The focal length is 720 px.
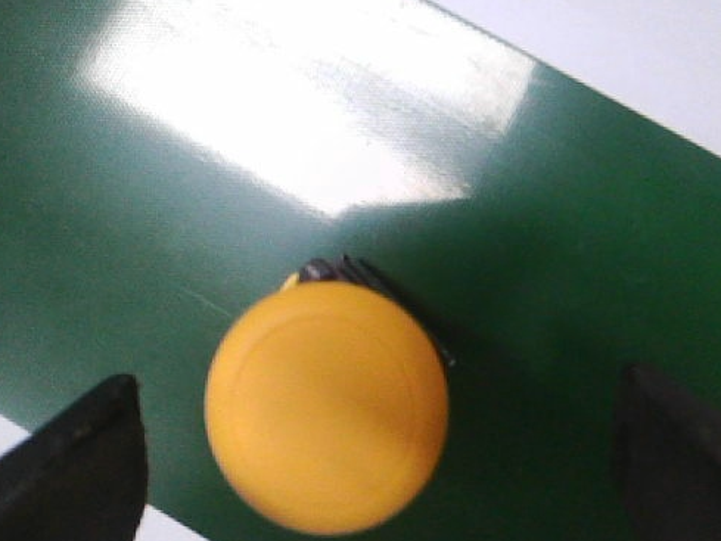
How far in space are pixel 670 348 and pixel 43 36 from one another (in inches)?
7.09

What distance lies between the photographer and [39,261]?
192mm

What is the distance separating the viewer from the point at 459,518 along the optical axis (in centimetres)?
18.9

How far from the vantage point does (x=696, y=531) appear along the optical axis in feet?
0.306

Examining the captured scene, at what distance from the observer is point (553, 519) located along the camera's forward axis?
0.187m

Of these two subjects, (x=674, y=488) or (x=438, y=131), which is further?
(x=438, y=131)

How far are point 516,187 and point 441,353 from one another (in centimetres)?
4.6

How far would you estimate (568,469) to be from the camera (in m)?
0.186

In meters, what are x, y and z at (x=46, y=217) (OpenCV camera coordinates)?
(-0.082, -0.014, 0.192)

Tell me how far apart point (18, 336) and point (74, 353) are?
0.050ft

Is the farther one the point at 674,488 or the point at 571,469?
the point at 571,469

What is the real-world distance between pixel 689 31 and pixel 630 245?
4.33 inches

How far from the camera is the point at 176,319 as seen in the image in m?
0.191

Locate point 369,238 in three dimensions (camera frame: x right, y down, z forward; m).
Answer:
(0.002, -0.008, 0.187)

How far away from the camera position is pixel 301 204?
188 mm

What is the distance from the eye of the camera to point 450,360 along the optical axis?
18.3 cm

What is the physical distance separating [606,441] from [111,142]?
5.84 inches

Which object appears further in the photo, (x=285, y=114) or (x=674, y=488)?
(x=285, y=114)

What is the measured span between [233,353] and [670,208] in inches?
4.69

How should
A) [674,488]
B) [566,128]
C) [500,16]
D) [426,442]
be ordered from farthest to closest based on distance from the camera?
[500,16]
[566,128]
[426,442]
[674,488]

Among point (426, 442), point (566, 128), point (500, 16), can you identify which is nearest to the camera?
point (426, 442)

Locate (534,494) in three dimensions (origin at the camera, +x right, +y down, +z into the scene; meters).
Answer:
(0.044, 0.056, 0.187)

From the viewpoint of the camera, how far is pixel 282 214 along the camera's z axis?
18.8cm
